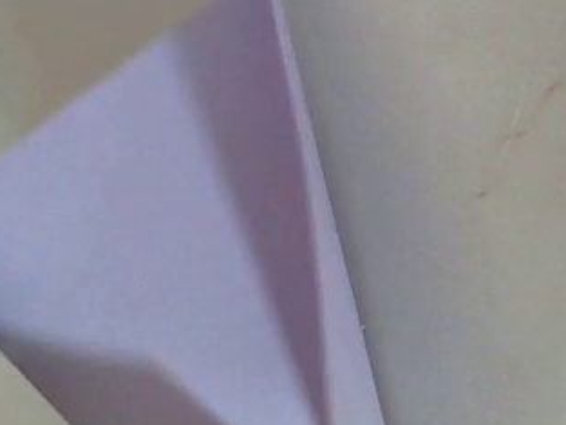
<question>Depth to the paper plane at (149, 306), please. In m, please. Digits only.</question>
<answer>0.139</answer>
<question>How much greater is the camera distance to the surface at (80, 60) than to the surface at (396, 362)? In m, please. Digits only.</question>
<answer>0.060</answer>
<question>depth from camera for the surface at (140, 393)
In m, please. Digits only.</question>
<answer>0.140</answer>
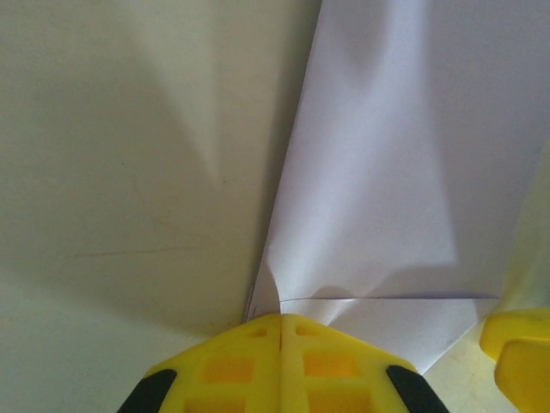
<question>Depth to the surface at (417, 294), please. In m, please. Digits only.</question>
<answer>0.112</answer>
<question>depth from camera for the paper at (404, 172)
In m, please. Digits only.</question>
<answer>0.097</answer>
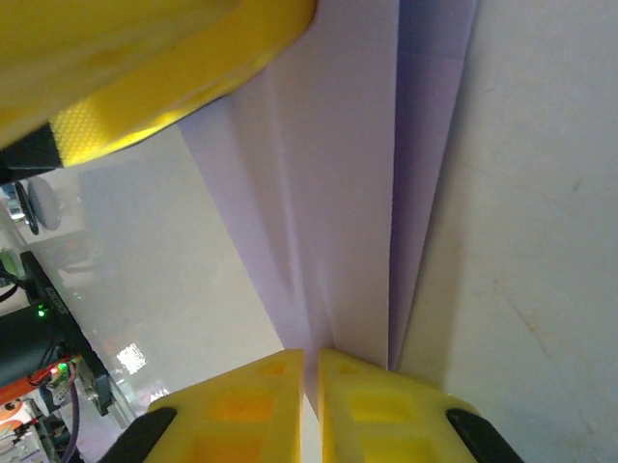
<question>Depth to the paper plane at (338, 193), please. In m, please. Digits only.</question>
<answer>0.076</answer>
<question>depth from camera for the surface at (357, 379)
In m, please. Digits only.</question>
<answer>0.074</answer>
